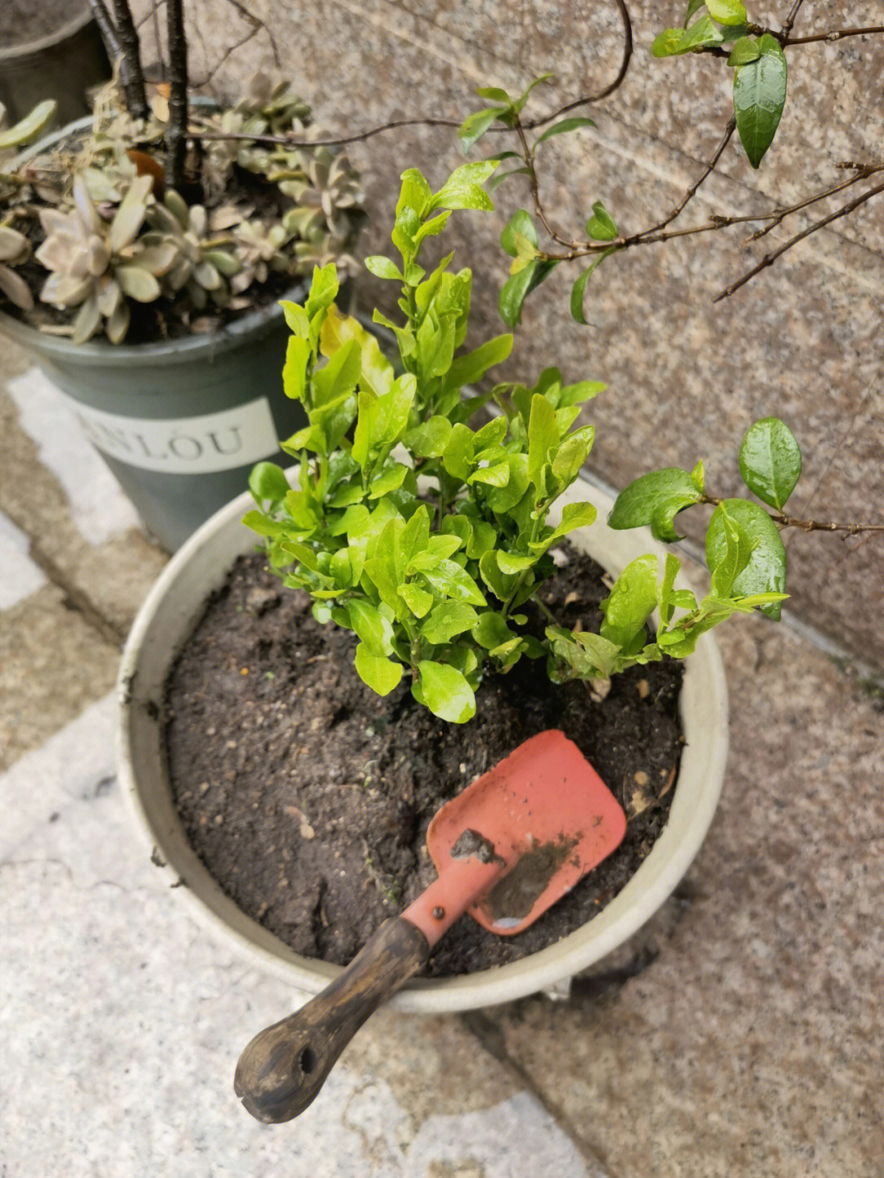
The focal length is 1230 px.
- depth reading for the wooden trowel handle: 51.6 cm.
- camera depth of the gray plastic flower pot @ (316,976): 57.9 cm.
- the red garden trowel z distance from camera: 58.6 cm.
